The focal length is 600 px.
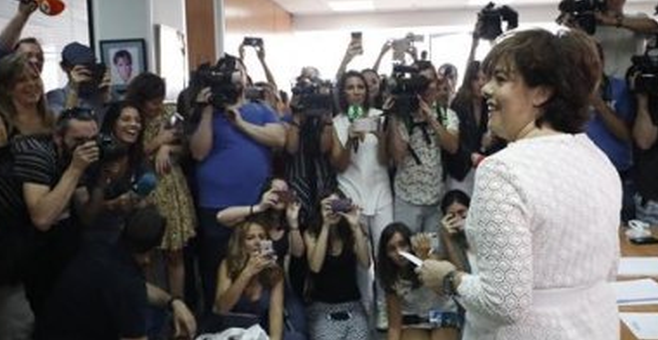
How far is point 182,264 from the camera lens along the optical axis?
3.17 meters

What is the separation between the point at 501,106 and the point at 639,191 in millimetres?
1995

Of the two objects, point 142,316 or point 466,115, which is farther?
point 466,115

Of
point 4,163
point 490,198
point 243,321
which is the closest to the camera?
point 490,198

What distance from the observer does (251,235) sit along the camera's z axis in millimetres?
2750

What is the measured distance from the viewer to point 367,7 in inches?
378

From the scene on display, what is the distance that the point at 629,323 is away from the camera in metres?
1.69

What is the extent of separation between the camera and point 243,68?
10.6 feet

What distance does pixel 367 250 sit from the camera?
9.82ft

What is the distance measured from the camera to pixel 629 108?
9.29 ft

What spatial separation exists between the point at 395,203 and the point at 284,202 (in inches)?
24.9

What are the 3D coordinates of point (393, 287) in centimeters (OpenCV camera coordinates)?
(31, 55, 279)

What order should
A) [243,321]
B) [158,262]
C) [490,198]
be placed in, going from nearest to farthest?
[490,198] < [243,321] < [158,262]

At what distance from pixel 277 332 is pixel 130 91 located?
136 centimetres

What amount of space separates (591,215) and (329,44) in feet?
32.2

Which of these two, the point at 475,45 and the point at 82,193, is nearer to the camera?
the point at 82,193

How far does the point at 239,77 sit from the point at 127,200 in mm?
894

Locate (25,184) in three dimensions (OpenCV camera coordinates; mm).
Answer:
(-1074, 52, 2167)

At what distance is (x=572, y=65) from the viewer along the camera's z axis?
1057mm

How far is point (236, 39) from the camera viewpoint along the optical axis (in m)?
6.76

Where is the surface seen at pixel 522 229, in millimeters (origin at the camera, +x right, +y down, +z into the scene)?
(329, 102, 1003)

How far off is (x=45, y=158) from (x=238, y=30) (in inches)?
191

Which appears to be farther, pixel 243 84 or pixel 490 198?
pixel 243 84
